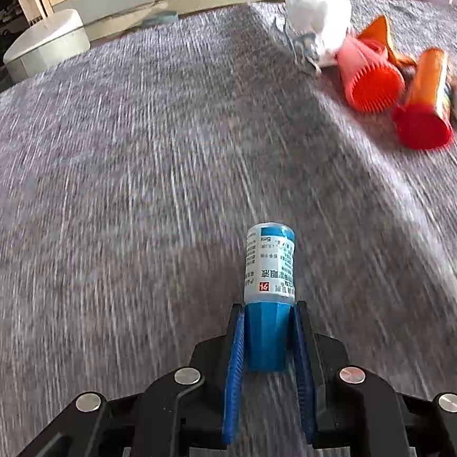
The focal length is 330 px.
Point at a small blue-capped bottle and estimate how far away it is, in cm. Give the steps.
Position in the image: (269, 272)
Endpoints: (265, 372), (273, 222)
Size in the image = √((273 - 265)² + (372 - 222)²) = 150 px
Physical size ≈ 5.6 cm
Distance = focal length × physical size / size in the image = 330 × 5.6 / 150 = 12.3 cm
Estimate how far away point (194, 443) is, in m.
0.06
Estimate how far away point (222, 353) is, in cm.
8.6
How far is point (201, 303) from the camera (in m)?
0.13
